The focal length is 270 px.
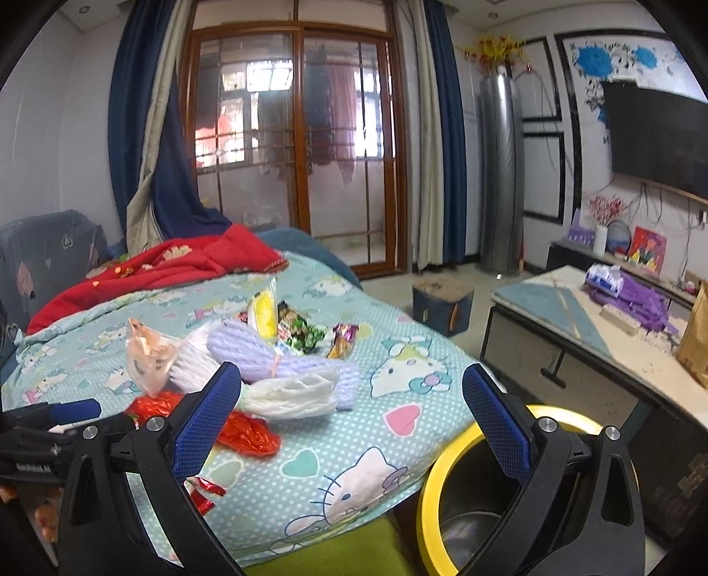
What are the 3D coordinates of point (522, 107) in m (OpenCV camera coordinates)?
(1.525, -1.644, 1.647)

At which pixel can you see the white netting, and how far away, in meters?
(292,395), 0.172 meters

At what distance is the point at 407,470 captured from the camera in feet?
0.637

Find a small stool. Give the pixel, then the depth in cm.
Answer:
(443, 306), 126.0 cm

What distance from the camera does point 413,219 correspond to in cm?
210.3

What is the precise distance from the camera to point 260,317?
0.284 meters

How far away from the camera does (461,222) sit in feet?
6.771

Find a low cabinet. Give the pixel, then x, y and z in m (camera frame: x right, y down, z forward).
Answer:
(575,337), at (0.590, 0.122, 0.527)

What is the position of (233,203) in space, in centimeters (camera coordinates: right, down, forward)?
(-83.1, -61.7, 171.2)

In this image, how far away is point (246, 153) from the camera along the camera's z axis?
1626mm

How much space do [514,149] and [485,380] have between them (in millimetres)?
2402

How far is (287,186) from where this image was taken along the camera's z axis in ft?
5.990

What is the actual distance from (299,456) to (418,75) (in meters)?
2.430

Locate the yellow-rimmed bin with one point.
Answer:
[469,492]

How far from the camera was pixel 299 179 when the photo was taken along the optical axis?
179.2cm

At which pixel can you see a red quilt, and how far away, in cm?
(155, 270), 57.8 cm

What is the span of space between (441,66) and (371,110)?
734mm

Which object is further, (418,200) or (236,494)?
(418,200)

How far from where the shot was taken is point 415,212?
2.076 meters

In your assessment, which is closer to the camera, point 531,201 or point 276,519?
point 276,519

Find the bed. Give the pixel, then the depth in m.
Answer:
[398,386], 0.263 m

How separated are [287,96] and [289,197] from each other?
791 mm

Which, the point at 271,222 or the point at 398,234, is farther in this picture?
the point at 398,234
